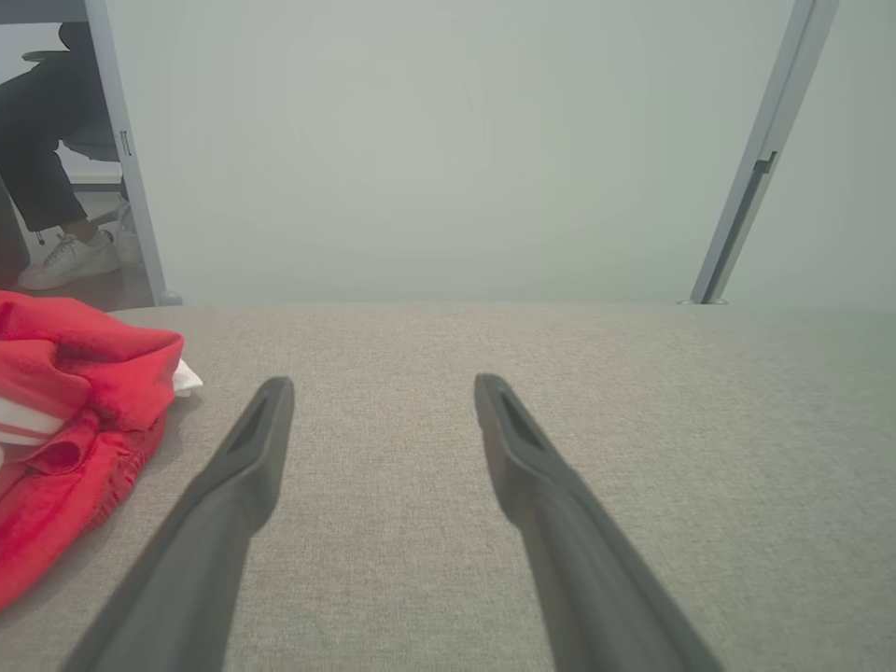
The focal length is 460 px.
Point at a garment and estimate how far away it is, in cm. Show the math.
Location: (36, 108)
Opposite edges: (30, 70), (65, 223)
Span in the image = sqrt((65 - 30)^2 + (223 - 70)^2) = 157 px
Physical span ≈ 43.2 cm
Depth = focal length * physical span / span in the image = 460 * 43.2 / 157 = 126.6 cm
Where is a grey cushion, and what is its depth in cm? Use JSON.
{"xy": [770, 432], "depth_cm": 31.4}
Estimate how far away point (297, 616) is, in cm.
21.1
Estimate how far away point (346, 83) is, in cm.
66.3
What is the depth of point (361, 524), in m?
0.250
